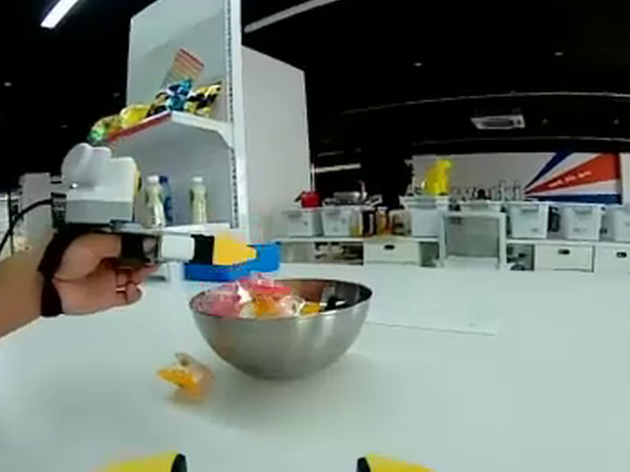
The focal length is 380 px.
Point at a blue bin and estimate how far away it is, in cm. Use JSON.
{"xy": [267, 262], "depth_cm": 122.5}
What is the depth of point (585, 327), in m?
0.450
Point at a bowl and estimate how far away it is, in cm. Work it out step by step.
Position in the image: (280, 349)
Edge pixels: (198, 329), (360, 329)
Apparent size = 360 - 198 = 162 px
Physical size ≈ 15.9 cm
Distance from the camera = focal length · physical size / apparent size = 380 · 15.9 / 162 = 37.3 cm
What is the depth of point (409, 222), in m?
2.518
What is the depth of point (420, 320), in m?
0.596
